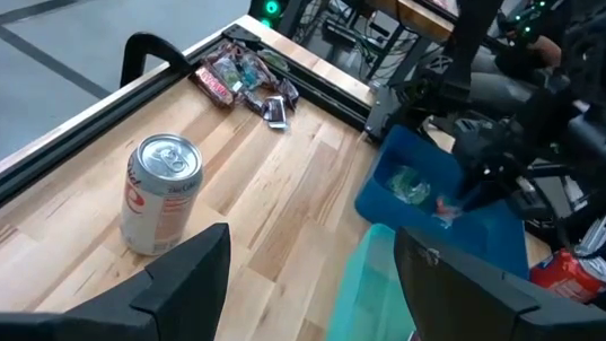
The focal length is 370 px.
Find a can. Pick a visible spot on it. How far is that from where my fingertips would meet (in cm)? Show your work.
Where the fingertips would meet: pixel (317, 243), depth ≈ 11.0 cm
Can: pixel (164, 171), depth ≈ 30.5 cm
Ahead = object depth - fingertip depth = 30.5 - 11.0 = 19.5 cm
Right of the fingertips ≈ -10.9 cm
Down from the fingertips ≈ -2.6 cm
Total distance = sqrt(ahead^2 + right^2 + down^2) = sqrt(19.5^2 + (-10.9)^2 + (-2.6)^2) = 22.5 cm
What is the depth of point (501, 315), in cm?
6.3
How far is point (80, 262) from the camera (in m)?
0.35
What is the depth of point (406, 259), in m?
0.10
